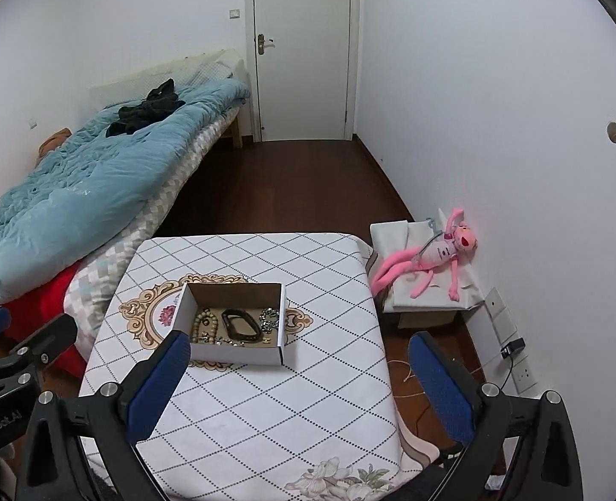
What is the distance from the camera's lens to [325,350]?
0.42 meters

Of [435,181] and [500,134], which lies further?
[435,181]

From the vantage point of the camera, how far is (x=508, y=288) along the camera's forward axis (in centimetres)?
61.6

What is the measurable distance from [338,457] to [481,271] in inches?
29.85

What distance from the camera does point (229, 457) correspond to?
27.9cm

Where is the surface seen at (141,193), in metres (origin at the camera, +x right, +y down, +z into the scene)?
(-0.491, -0.173, 0.655)

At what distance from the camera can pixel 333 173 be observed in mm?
1835

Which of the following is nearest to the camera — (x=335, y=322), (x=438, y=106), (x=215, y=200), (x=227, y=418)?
(x=227, y=418)

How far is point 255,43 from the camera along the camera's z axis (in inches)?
64.42

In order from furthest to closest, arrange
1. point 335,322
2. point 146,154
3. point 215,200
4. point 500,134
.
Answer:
1. point 215,200
2. point 146,154
3. point 500,134
4. point 335,322

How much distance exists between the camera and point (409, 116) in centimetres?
118.9

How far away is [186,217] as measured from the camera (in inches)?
56.20

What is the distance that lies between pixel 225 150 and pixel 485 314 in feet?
7.39

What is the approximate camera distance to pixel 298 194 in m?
1.60

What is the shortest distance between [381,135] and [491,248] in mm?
1234

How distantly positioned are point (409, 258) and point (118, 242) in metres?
0.94

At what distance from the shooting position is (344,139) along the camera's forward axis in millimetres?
2338

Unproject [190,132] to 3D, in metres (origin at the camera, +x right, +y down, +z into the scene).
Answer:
(-0.554, -0.568, 1.073)

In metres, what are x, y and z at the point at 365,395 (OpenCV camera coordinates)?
(0.093, 0.225, 0.360)

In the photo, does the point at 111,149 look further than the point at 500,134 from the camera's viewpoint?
Yes

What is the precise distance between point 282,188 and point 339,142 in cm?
101.5

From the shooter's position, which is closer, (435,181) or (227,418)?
(227,418)

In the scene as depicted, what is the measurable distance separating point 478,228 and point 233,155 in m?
1.92
